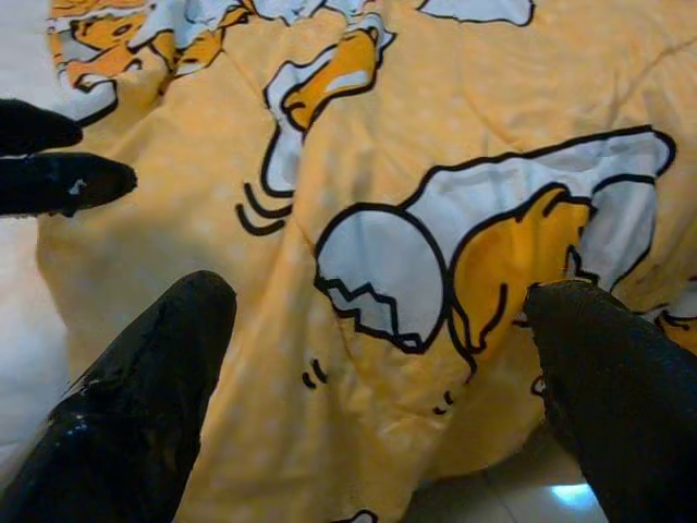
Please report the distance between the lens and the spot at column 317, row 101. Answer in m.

0.351

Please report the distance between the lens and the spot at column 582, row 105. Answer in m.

0.350

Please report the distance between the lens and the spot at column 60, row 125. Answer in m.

0.225

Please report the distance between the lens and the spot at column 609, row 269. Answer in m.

0.362

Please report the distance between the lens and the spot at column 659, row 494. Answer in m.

0.063

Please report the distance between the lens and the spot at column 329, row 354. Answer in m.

0.306

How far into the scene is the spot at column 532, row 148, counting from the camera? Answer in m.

0.335

